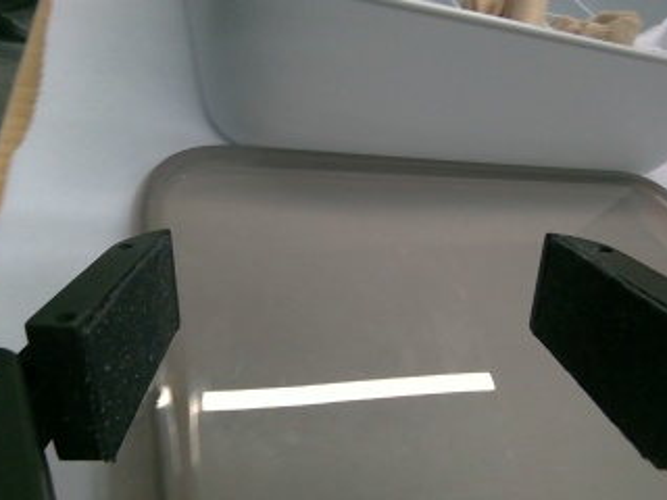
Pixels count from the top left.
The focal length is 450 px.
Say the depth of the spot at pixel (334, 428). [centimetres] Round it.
13

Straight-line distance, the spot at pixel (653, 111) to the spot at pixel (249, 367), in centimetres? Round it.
23

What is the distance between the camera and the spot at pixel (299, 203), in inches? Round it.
7

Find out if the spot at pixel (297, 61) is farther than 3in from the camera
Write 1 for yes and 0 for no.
1

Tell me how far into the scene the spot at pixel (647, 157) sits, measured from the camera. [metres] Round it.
0.28

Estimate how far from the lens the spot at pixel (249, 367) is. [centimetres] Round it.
13

